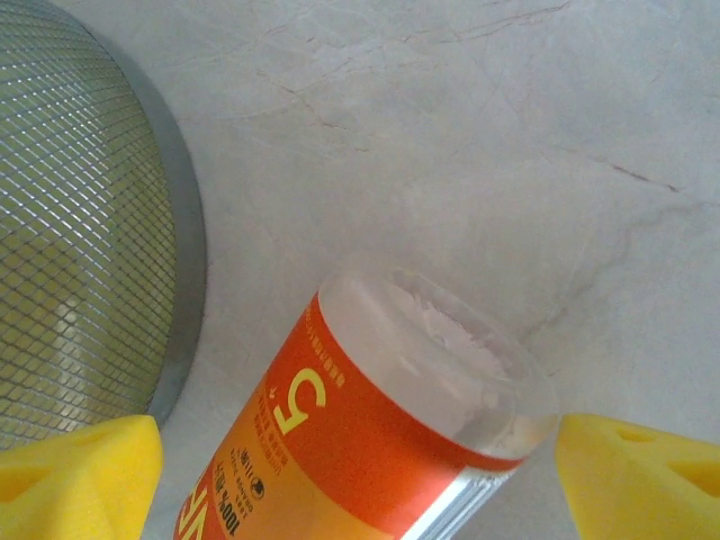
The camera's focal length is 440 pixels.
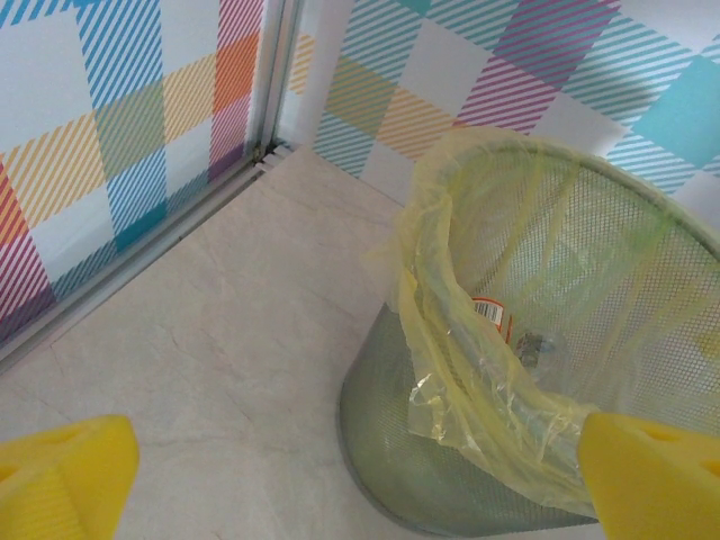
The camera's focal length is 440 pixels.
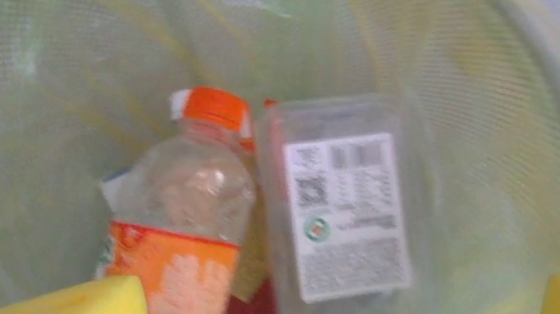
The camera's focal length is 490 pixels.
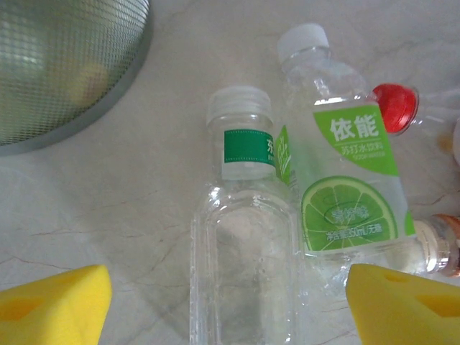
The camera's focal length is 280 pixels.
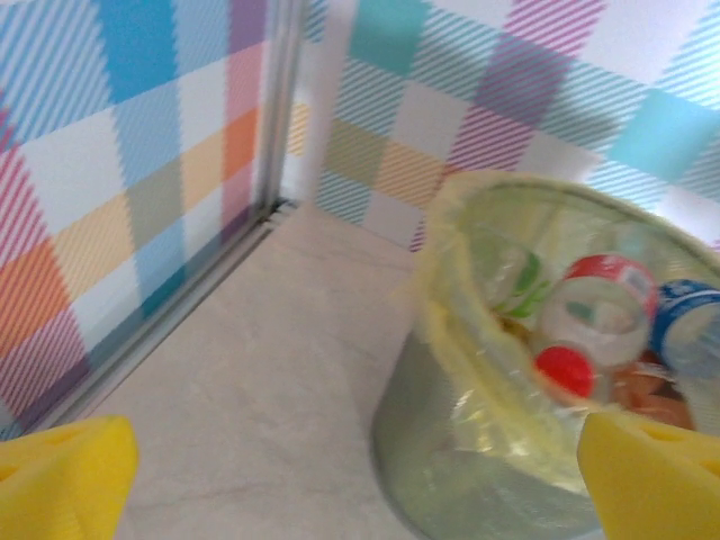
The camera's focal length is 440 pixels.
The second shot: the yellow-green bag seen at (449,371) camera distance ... 21.6 centimetres
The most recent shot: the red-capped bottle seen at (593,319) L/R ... right
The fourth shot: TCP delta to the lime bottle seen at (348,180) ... right: 6.2 centimetres, then up: 0.7 centimetres, then forward: 5.8 centimetres
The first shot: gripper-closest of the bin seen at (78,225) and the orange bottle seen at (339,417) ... the orange bottle
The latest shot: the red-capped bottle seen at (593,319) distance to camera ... 26.4 centimetres
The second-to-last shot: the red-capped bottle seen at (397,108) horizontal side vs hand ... right
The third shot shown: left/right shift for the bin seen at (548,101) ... right: 8.5 centimetres
